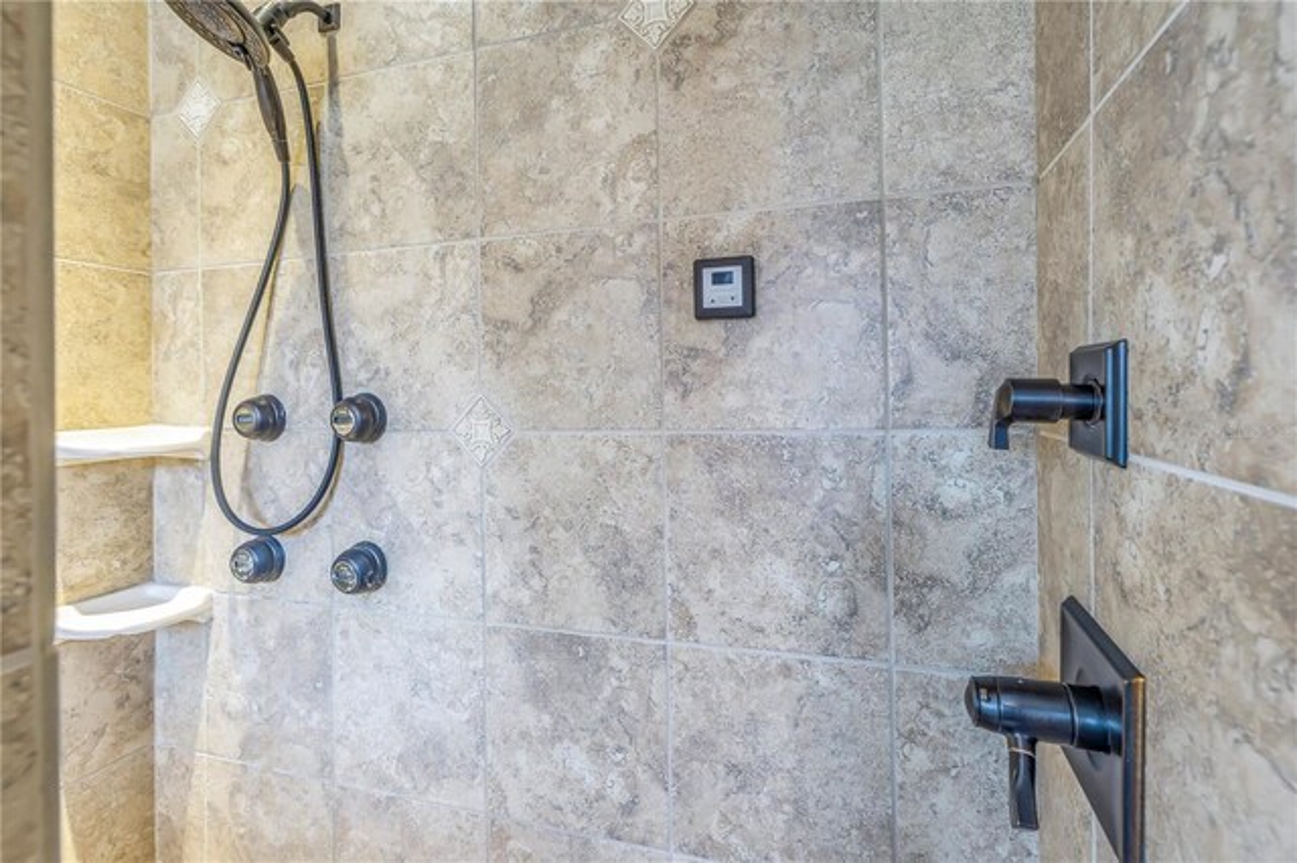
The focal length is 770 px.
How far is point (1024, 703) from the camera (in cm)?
67.0
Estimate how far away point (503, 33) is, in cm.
119.4
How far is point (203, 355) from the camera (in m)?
1.41
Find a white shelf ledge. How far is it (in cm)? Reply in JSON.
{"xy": [132, 612], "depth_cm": 129.5}
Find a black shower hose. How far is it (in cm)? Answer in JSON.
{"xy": [252, 321], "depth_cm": 131.5}
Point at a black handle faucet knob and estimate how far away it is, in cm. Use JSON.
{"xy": [1040, 404], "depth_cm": 69.6}
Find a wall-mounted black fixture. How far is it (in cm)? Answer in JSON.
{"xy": [1073, 404], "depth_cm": 69.4}
